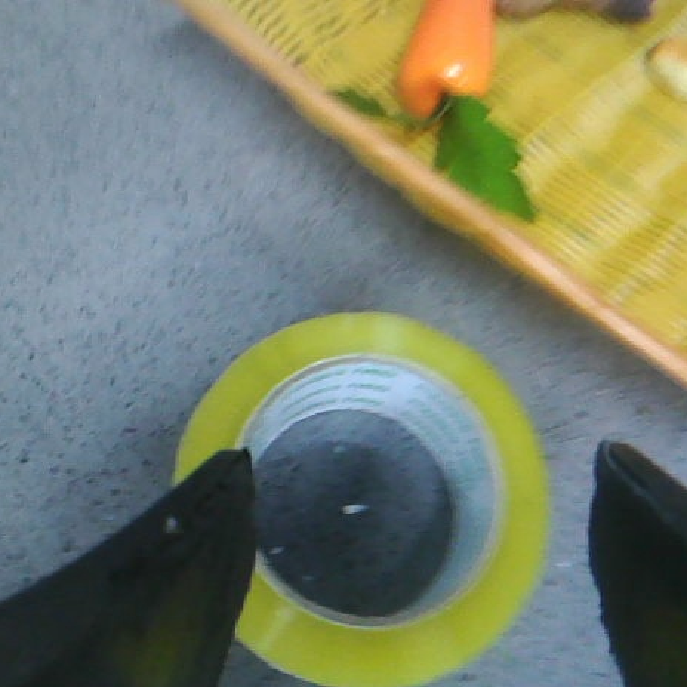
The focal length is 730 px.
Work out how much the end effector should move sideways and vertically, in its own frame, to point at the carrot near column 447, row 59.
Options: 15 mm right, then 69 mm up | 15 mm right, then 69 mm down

15 mm right, then 69 mm up

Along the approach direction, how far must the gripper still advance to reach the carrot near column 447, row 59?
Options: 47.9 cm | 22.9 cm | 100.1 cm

22.9 cm

